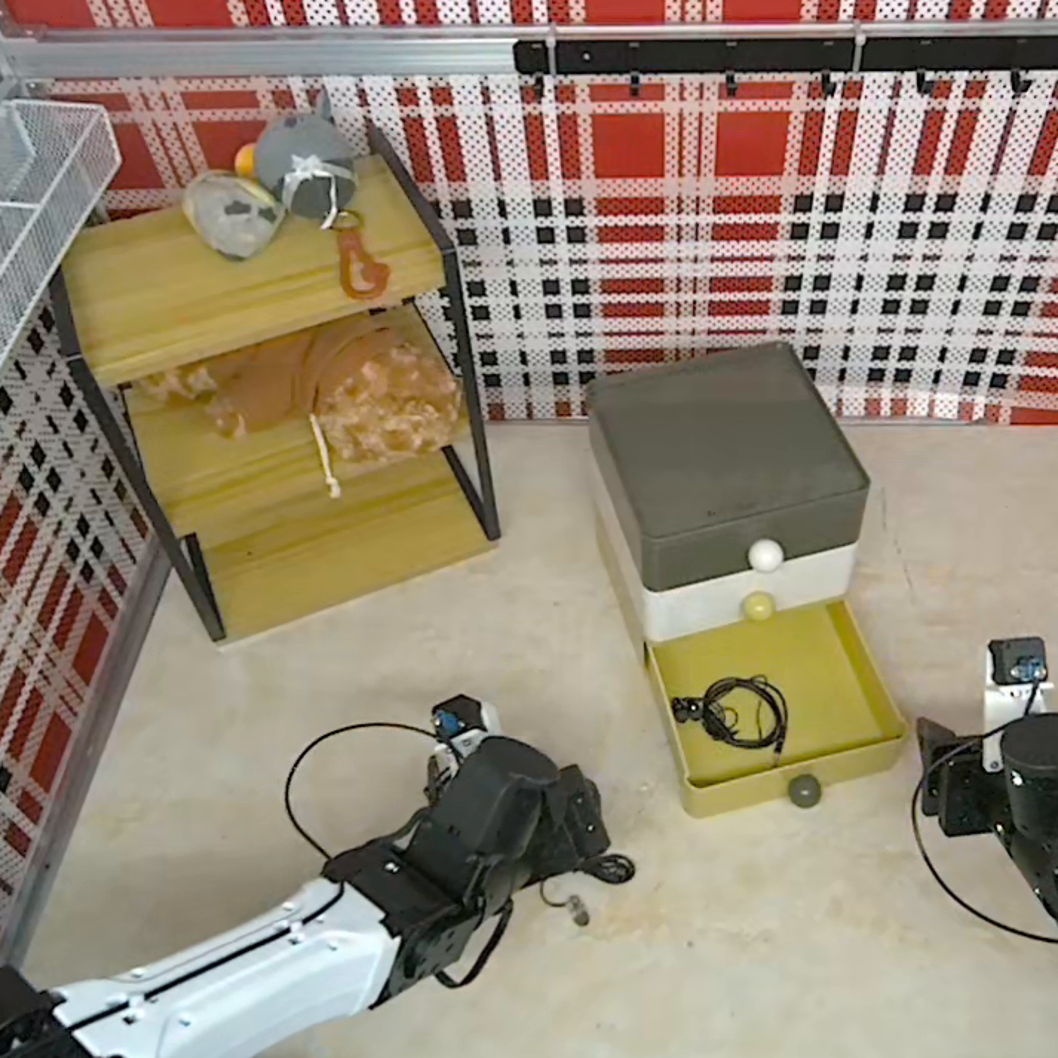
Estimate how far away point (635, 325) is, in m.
1.198
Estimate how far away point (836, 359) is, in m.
1.244
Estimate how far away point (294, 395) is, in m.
0.920
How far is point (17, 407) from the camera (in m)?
0.969
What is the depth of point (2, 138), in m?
0.892
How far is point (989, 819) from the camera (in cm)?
75.1
